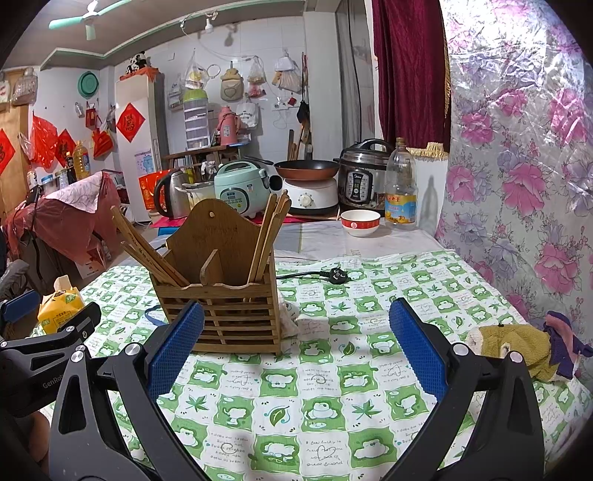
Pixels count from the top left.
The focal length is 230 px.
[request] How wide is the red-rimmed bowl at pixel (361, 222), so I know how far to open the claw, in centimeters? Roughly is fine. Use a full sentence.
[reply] The width across the red-rimmed bowl at pixel (361, 222) works out to 11 centimeters.
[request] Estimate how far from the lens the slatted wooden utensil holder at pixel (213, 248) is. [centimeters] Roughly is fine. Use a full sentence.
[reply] The depth of the slatted wooden utensil holder at pixel (213, 248) is 28 centimeters.
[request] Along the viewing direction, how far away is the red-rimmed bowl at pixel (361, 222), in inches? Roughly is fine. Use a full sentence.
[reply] The camera is separated from the red-rimmed bowl at pixel (361, 222) by 25 inches.
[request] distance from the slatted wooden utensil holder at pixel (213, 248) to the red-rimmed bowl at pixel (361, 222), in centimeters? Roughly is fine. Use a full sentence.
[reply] The Euclidean distance from the slatted wooden utensil holder at pixel (213, 248) to the red-rimmed bowl at pixel (361, 222) measures 45 centimeters.
